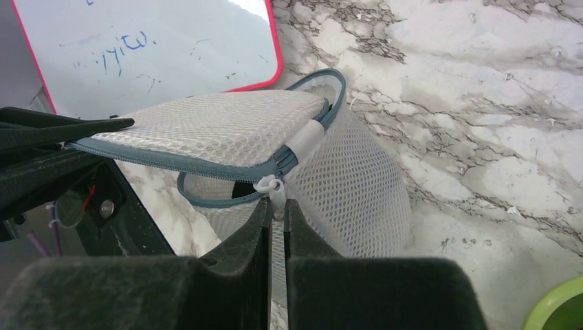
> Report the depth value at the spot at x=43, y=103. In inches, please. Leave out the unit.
24.1
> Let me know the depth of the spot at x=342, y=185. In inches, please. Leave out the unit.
7.3
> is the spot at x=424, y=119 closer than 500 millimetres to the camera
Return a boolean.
True
